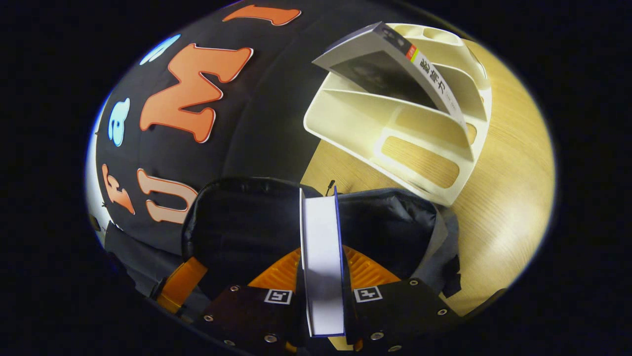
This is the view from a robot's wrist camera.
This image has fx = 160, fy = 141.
* **the spot at pixel 348,174 compared to the spot at pixel 208,181, nearer:** spot at pixel 348,174
* **the spot at pixel 306,134 compared to the spot at pixel 278,280, nearer:** spot at pixel 278,280
* **the spot at pixel 248,97 compared to the spot at pixel 312,178, nearer:** spot at pixel 248,97
* **the spot at pixel 276,103 distance from lens (cm):** 41.7
* **the spot at pixel 306,134 to the spot at pixel 248,97 dist (cm):** 24.9
